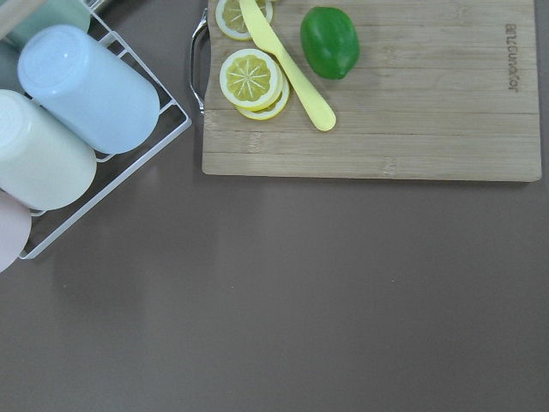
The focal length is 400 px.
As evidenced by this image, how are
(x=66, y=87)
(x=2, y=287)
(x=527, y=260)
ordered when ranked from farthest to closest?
1. (x=2, y=287)
2. (x=527, y=260)
3. (x=66, y=87)

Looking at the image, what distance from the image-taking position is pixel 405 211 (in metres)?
0.399

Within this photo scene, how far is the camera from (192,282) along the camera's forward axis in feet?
1.326

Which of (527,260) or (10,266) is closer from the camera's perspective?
(527,260)

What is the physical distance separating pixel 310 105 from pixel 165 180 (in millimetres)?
167

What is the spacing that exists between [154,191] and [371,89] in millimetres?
244

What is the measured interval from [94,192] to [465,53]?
40.2cm

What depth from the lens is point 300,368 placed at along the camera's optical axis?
1.281 feet

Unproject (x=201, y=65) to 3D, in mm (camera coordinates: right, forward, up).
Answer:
(-78, 424, 152)

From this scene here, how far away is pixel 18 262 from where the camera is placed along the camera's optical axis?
41.7 cm

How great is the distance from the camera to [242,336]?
39.6cm

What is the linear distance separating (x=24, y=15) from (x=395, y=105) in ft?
1.031

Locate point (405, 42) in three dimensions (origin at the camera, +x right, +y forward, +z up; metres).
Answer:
(0.131, 0.401, 0.167)

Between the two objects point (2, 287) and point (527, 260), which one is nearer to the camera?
point (527, 260)

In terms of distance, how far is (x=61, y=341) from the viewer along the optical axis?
1.334ft

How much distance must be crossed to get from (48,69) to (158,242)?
0.198m

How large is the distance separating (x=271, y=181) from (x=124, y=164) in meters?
0.154

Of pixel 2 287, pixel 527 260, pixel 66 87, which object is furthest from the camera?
pixel 2 287

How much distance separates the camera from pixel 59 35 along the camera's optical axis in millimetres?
264

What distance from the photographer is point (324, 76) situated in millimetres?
385

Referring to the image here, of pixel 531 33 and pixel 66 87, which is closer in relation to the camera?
pixel 66 87

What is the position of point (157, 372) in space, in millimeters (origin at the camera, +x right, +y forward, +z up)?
(-117, 398, -164)

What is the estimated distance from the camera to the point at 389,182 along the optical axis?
0.402m
